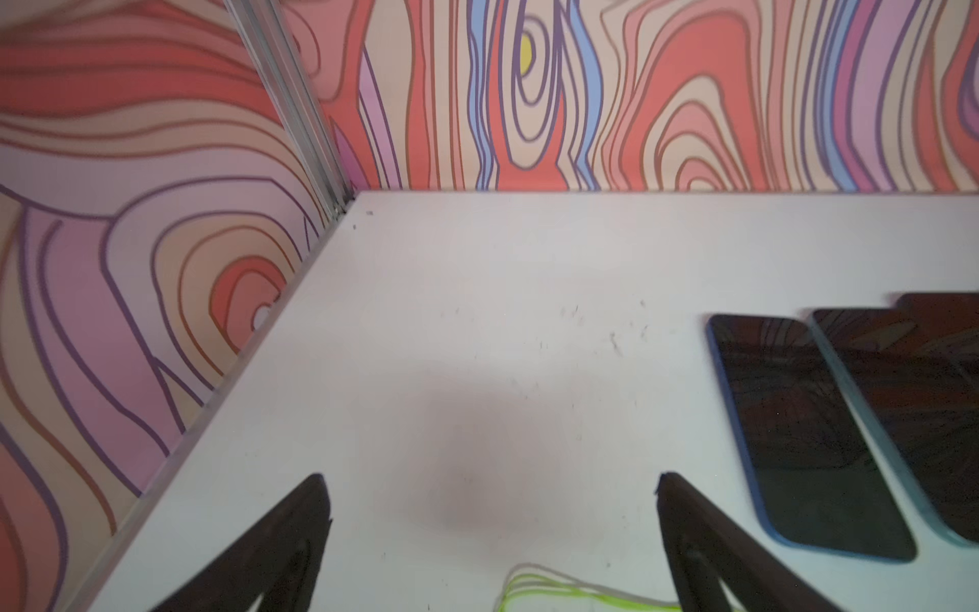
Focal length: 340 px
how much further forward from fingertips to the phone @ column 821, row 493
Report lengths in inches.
2.5
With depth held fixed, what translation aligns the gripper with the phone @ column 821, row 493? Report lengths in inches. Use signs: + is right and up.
[+7.4, -3.6]
